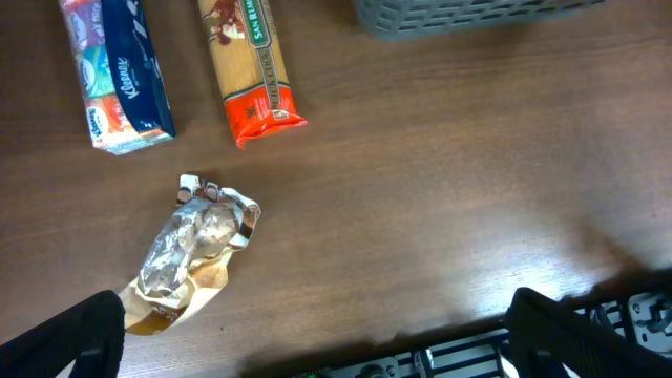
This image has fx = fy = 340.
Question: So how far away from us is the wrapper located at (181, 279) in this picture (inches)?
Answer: Its depth is about 14.1 in.

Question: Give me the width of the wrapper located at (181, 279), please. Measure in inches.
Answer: It's about 3.6 in across.

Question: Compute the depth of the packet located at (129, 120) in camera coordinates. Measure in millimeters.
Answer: That's 357 mm.

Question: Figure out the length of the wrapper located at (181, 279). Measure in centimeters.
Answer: close to 18.2 cm

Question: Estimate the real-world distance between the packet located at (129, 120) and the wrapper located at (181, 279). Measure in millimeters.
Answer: The distance is about 177 mm.

